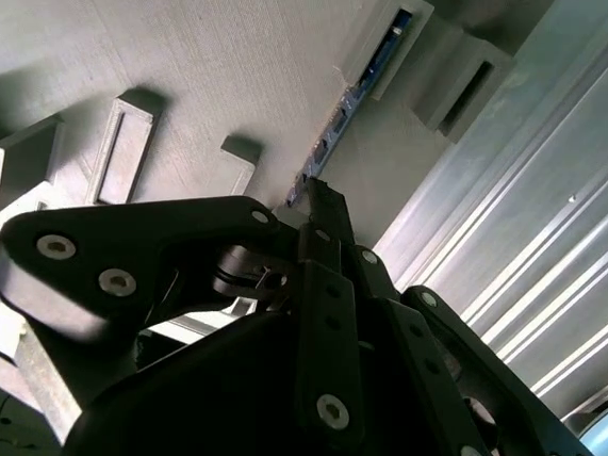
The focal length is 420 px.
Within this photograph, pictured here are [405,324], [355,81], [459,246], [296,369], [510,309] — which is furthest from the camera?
[510,309]

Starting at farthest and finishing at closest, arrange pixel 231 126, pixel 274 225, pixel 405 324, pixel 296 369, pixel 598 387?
pixel 598 387 → pixel 231 126 → pixel 274 225 → pixel 405 324 → pixel 296 369

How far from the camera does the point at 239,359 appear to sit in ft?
0.250

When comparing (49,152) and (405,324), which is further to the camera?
(49,152)

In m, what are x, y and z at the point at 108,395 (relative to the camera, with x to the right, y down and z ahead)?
(-0.029, 0.025, 0.060)

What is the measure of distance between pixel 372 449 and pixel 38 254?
66 mm

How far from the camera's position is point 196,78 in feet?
0.580

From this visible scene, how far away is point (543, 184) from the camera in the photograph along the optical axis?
207 millimetres

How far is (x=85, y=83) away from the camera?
0.178m

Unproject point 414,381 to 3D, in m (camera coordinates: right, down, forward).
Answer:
(0.021, 0.029, 0.081)

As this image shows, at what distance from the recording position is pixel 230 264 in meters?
0.112

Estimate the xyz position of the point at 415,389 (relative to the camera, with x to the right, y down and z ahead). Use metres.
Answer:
(0.021, 0.030, 0.079)

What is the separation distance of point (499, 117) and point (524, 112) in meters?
0.010

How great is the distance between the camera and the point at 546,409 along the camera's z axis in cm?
9.9

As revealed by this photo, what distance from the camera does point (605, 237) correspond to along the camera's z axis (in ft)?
0.724

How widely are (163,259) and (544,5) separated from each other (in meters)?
0.170

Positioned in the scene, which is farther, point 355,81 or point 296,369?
point 355,81

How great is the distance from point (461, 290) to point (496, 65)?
0.129 meters

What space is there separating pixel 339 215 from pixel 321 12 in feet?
0.267

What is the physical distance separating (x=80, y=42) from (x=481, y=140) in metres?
0.179

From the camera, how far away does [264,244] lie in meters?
0.118

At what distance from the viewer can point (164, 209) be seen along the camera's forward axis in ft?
0.328

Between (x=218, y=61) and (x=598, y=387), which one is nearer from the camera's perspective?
(x=218, y=61)
